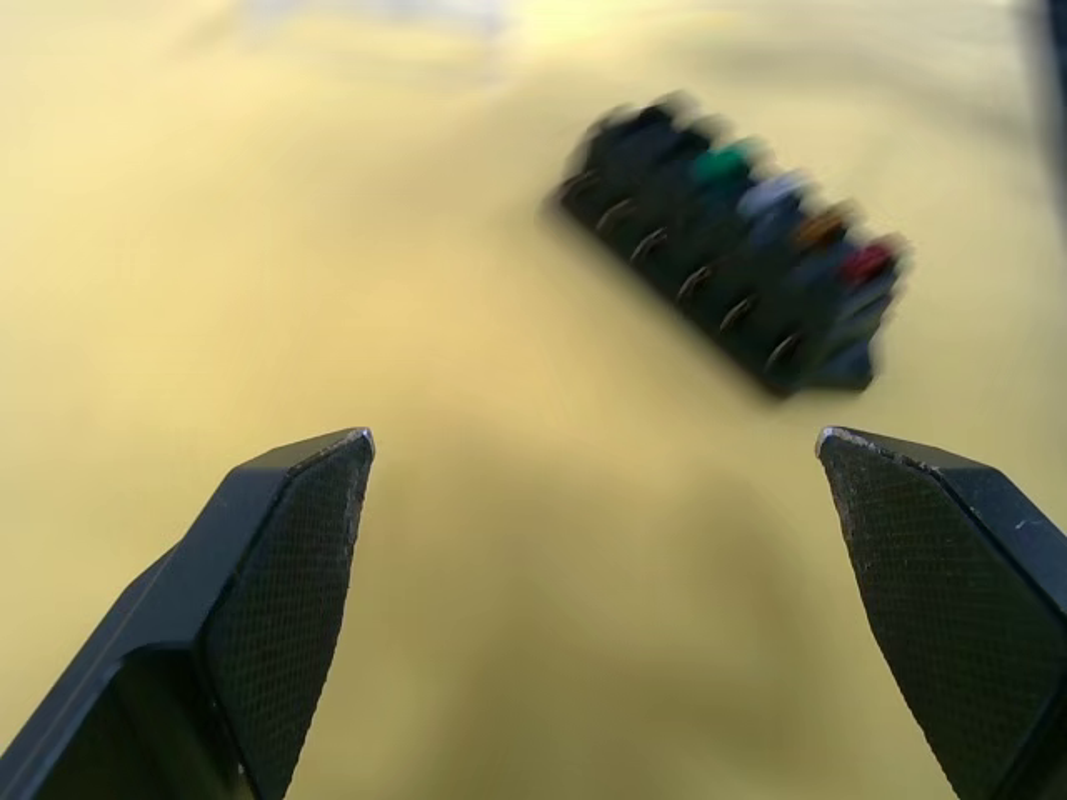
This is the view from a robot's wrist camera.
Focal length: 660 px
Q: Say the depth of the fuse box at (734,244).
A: 6.7 in
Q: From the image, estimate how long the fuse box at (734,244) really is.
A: 3.9 in
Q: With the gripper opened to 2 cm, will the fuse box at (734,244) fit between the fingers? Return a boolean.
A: false
